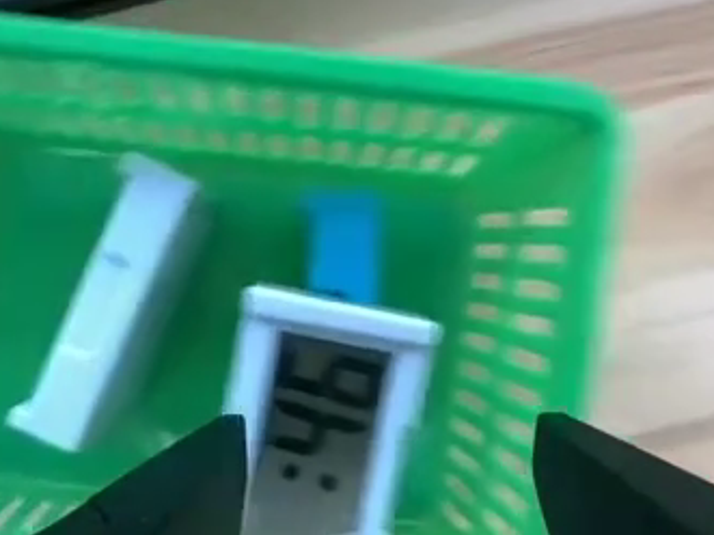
Operator: Is the basket near (175, 52) nearer the camera than the white block near (104, 309), or is it the reverse?
Robot: basket
Operator: Give me the direct distance from the spot at pixel (417, 346) to the small display near (324, 451). [m] Leave out the unit.
Robot: 0.026
Operator: What is the direct line distance between the white block near (104, 309) and the basket near (175, 52) in m? Leave out the unit.
Robot: 0.053
Operator: Range to the spot at pixel (385, 350) in m? Leave out the unit.
Robot: 0.124
